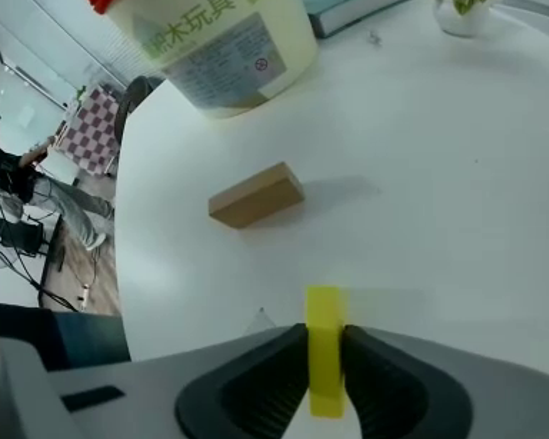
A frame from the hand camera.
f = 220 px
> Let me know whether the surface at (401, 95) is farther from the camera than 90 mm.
Yes.
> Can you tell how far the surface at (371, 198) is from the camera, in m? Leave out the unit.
0.134
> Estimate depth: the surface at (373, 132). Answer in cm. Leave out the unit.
15.1
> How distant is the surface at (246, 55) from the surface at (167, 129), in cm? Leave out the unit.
19.8
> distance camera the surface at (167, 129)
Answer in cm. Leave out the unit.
31.9
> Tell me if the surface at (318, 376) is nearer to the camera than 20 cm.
Yes.
